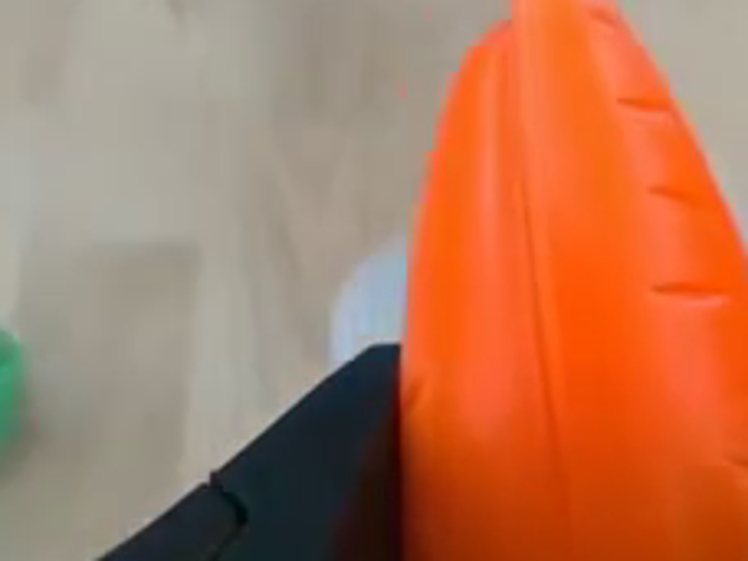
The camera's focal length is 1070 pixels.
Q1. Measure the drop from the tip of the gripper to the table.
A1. The drop is 6.3 in.

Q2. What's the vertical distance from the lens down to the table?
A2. It's 10.3 in up.

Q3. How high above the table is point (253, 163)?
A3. Its height is 0.0 in.

